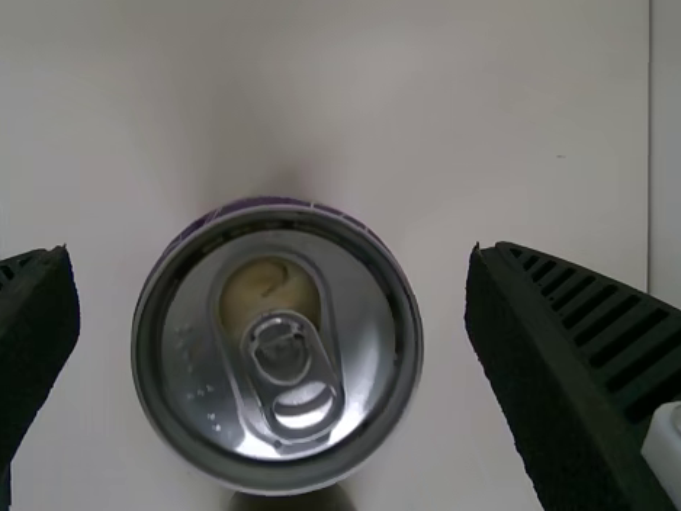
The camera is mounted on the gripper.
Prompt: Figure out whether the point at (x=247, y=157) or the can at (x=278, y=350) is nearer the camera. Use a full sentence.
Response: In the comparison between the can at (x=278, y=350) and the point at (x=247, y=157), the closer to the camera is the can at (x=278, y=350).

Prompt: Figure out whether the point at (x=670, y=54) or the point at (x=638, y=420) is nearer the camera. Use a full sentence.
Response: In the comparison between the point at (x=638, y=420) and the point at (x=670, y=54), the closer to the camera is the point at (x=638, y=420).

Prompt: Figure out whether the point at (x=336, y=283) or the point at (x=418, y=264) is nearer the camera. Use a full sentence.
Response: In the comparison between the point at (x=418, y=264) and the point at (x=336, y=283), the closer to the camera is the point at (x=336, y=283).

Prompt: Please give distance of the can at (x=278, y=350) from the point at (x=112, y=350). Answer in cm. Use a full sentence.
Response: The Euclidean distance from the can at (x=278, y=350) to the point at (x=112, y=350) measures 16.9cm.

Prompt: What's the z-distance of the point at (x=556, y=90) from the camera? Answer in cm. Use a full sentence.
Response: The estimated depth of the point at (x=556, y=90) from the camera is 26.5cm.

